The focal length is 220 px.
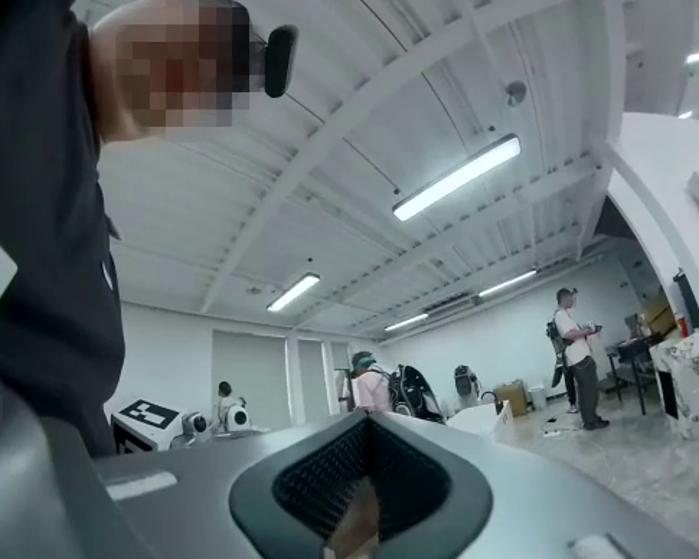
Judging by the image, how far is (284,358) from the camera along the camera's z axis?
175.97 inches

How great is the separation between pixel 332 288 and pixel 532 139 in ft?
11.060

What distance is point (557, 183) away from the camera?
1737mm

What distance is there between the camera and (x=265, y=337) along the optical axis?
4.357 meters

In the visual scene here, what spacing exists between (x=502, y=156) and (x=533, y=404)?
4569 millimetres

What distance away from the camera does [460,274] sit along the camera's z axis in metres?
3.832

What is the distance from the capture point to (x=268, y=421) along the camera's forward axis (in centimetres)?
353.9

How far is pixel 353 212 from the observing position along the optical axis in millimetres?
2274

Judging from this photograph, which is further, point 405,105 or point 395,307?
point 395,307

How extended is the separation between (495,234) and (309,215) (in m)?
2.610

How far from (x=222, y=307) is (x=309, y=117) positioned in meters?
3.420

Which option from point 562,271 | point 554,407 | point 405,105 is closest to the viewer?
point 405,105

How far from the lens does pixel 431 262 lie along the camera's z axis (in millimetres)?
3356

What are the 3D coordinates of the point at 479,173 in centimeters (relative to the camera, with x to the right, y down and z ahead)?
(100.7, -87.6, 150.0)

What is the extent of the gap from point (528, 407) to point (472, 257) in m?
3.354

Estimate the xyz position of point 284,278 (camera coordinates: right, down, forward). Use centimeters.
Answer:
(-96.8, -2.0, 322.3)

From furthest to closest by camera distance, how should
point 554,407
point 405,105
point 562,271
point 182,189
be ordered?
point 562,271, point 554,407, point 182,189, point 405,105

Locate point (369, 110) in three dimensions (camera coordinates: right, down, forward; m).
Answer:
(0.107, -1.094, 1.237)

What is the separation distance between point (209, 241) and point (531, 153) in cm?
354.2

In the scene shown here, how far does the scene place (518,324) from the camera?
3.793 m

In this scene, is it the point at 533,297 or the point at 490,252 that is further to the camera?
the point at 533,297

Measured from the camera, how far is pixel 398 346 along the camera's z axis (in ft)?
18.458

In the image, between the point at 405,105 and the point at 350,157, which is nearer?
the point at 405,105
